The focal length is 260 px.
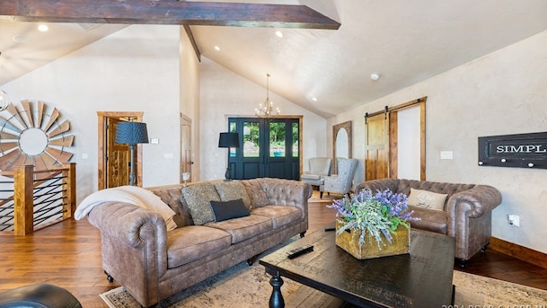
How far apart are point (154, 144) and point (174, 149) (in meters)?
0.41

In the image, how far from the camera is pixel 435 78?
384 centimetres

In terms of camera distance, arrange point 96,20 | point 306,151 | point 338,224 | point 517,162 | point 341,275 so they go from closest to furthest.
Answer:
1. point 341,275
2. point 338,224
3. point 517,162
4. point 96,20
5. point 306,151

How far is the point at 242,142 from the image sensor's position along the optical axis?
823cm

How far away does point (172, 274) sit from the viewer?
187 cm

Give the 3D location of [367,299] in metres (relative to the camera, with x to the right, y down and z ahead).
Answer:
(0.46, 0.71, 1.25)

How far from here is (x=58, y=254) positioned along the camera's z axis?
287 cm

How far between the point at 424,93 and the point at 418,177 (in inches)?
81.4

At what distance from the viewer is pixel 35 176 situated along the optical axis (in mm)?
4889

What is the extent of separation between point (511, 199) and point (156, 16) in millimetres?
4713

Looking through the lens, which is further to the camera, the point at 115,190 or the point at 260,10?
the point at 260,10

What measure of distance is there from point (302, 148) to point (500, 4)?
6.24 meters

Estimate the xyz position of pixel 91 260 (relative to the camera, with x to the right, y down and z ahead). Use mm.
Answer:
(-1963, 1150, 2716)

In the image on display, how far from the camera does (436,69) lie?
3.67m

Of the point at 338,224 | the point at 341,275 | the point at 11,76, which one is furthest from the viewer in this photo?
the point at 11,76

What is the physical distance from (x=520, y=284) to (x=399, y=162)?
3.47 m

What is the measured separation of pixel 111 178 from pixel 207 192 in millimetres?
3811

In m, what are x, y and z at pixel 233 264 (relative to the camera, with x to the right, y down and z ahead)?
(-0.37, 1.01, 2.34)

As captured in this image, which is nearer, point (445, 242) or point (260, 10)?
point (445, 242)

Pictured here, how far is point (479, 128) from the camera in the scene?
126 inches

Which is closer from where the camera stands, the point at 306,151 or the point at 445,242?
the point at 445,242

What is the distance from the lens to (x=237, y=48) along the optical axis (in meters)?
6.11

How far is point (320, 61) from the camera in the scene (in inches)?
183
